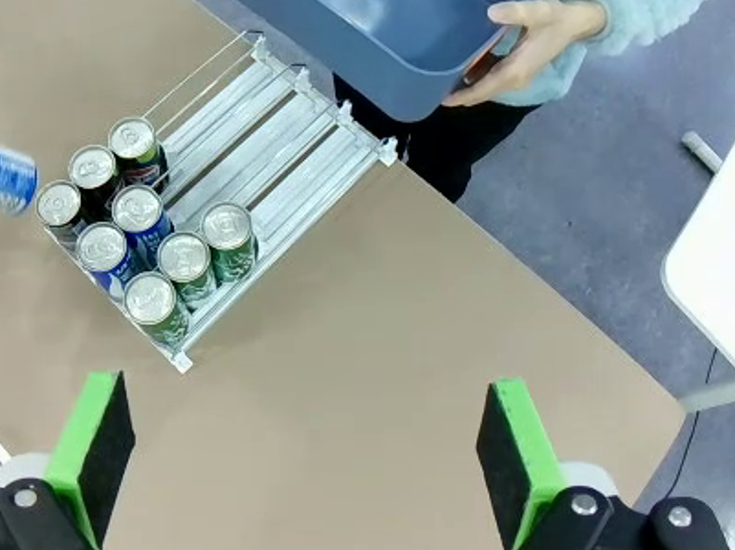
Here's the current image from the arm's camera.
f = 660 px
To set a sponge in the opposite half of the image from the green beverage can at column 228, row 230, should the robot put it in the left or right half?
right
Tapping the green beverage can at column 228, row 230 on its right edge sends it which way, toward the centre or away from the centre of the image?
away from the centre
